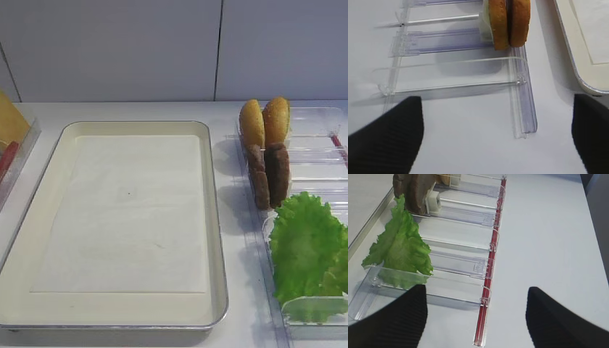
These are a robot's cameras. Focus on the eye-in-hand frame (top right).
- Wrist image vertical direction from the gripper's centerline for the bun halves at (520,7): up
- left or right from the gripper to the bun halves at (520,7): right
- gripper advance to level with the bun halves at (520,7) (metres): 0.157
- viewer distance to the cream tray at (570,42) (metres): 0.332
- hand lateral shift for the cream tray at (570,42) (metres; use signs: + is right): 0.102
